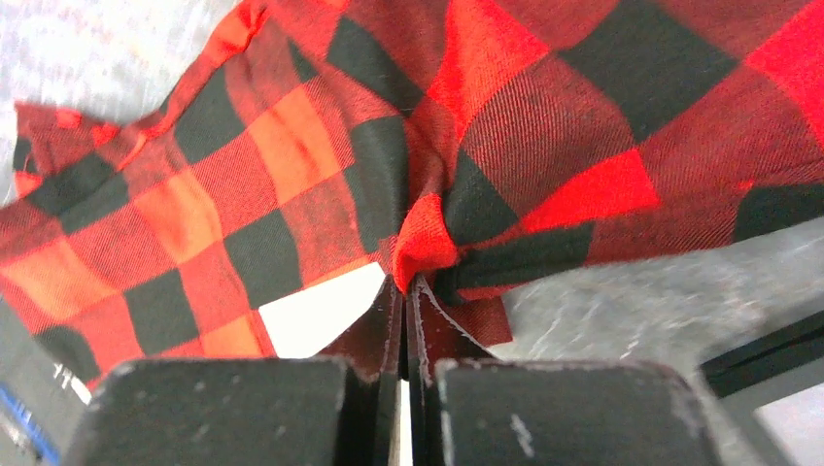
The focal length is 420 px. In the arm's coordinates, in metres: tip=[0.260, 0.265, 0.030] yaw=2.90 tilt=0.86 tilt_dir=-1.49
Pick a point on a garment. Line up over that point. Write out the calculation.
Garment: at (482, 143)
Going straight down, the gripper lands at: (422, 272)
Error right in the image ≈ 0.031 m
Error up in the image ≈ 0.045 m
Image right, in the arm's axes = (cos(yaw), sin(yaw)) = (cos(2.90), sin(2.90)) = (-0.971, 0.239)
Image up, in the arm's axes = (-sin(yaw), cos(yaw)) = (-0.239, -0.971)
Move = error right × image right + error up × image up = 0.031 × (-0.971, 0.239) + 0.045 × (-0.239, -0.971) = (-0.041, -0.036) m
Goal = tip + move = (0.260, 0.265) + (-0.041, -0.036) = (0.219, 0.229) m
Distance to move = √((-0.041)² + (-0.036)²) = 0.055 m
Lined up to begin with (within 0.02 m)? 0.055 ≥ 0.02, so no
